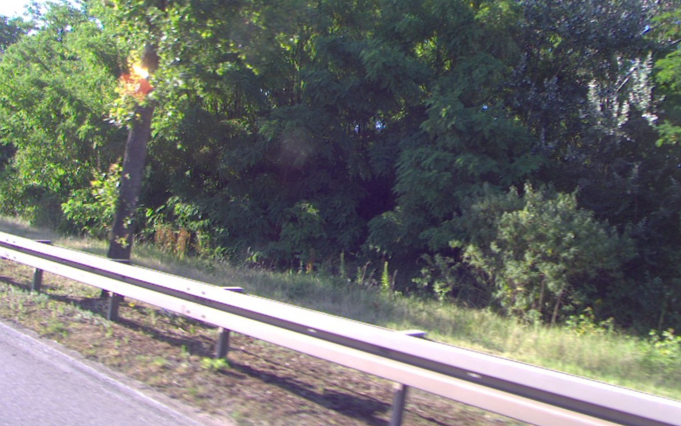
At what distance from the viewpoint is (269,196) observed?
55.9 feet

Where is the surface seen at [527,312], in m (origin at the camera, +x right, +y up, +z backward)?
(3.69, -1.89, -11.24)

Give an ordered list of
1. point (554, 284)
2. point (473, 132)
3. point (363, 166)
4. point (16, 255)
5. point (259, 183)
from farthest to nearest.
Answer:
point (259, 183)
point (363, 166)
point (473, 132)
point (554, 284)
point (16, 255)

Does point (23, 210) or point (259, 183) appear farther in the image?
point (23, 210)

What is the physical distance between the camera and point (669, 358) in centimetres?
748

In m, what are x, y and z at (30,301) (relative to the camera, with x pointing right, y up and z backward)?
(-3.86, -1.06, -7.35)

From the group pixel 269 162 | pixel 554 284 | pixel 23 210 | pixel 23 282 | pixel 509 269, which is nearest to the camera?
pixel 23 282

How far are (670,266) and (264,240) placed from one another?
10.2 m

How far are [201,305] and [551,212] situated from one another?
7490 millimetres

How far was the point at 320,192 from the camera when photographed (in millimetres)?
18914

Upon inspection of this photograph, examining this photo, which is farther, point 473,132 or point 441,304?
point 473,132

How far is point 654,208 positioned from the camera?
42.2ft

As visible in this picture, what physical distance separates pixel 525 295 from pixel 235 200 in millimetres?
9417

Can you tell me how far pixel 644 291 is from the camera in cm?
1137

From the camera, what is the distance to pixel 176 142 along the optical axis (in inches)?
614

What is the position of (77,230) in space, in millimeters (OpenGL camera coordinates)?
(-8407, -540, -18845)

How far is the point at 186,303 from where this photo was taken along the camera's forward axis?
17.0 ft

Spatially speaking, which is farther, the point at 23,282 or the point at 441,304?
the point at 441,304

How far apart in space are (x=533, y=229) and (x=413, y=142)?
4433 millimetres

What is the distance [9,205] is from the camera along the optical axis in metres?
23.3

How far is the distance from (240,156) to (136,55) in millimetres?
7785

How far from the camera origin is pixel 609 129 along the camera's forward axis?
452 inches

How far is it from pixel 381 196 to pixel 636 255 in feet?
26.3
